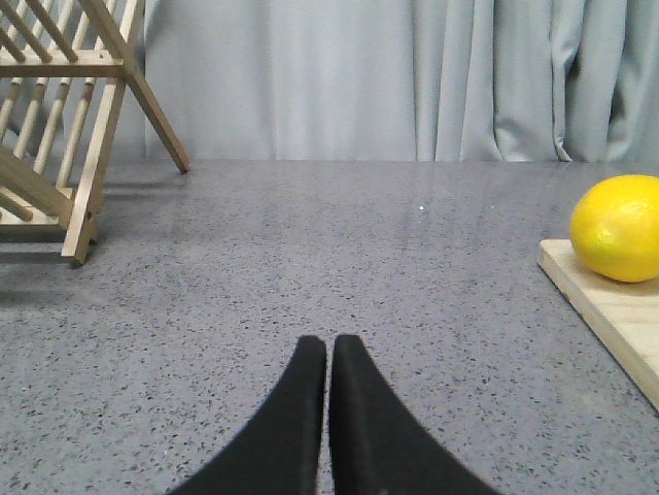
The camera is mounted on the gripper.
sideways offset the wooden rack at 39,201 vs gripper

left by 198 mm

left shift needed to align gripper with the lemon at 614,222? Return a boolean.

false

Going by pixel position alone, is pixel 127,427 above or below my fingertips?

below

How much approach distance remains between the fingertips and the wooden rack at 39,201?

245 mm

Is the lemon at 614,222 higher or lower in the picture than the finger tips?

higher

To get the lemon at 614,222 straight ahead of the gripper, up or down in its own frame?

down

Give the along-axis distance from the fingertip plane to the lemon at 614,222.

188 mm

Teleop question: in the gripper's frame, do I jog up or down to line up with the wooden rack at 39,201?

down

